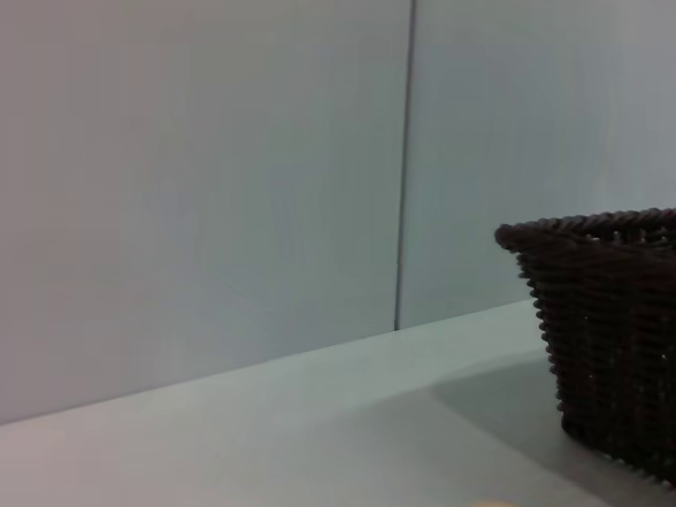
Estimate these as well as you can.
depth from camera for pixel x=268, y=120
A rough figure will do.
0.53 meters
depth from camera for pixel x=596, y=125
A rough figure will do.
0.72 meters
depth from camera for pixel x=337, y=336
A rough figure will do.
0.62 meters
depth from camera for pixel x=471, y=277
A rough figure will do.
0.69 meters
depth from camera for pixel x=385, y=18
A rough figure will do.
0.56 meters
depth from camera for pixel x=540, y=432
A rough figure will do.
0.50 meters
